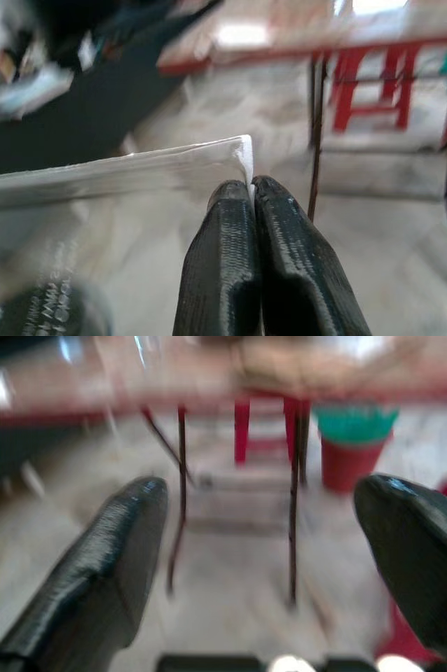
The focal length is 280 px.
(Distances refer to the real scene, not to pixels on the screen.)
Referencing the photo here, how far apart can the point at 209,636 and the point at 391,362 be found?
2.570ft

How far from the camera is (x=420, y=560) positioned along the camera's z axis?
69 millimetres

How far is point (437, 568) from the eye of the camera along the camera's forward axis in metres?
0.063

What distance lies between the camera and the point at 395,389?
10.85 inches

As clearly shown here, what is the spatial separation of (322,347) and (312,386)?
0.256 feet

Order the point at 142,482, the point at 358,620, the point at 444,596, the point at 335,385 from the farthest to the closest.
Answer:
the point at 358,620, the point at 335,385, the point at 142,482, the point at 444,596

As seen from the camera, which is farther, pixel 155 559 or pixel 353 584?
pixel 353 584

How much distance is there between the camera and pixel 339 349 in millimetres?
326

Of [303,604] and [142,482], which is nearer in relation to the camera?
[142,482]

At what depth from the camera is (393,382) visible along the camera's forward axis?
0.278 metres

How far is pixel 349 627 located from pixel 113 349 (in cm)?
90.8

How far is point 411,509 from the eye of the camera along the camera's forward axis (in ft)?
0.231

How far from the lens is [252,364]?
1.058 ft

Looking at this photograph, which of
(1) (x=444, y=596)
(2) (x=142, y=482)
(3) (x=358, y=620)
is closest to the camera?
(1) (x=444, y=596)

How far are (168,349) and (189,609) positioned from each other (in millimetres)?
720

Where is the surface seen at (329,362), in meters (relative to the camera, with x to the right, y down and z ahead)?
(0.116, -0.148, 0.305)

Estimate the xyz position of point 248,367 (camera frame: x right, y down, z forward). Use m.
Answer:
(0.030, -0.150, 0.322)

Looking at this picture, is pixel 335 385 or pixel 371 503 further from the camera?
pixel 335 385

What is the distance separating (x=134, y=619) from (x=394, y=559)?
73mm

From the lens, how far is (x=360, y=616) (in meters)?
0.845

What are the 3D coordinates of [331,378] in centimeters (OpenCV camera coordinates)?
(11.0, -12.3, 28.5)

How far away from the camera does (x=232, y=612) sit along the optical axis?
865 mm

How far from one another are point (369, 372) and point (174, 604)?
813mm
